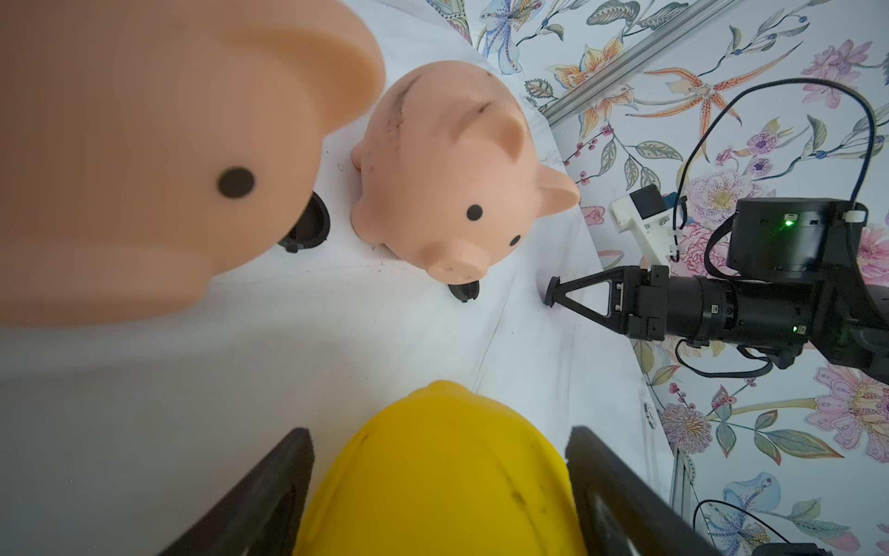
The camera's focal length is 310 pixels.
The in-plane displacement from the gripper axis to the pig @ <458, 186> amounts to 0.3 inches to the right and 2.2 inches up.
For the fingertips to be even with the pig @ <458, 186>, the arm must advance 3.1 inches.
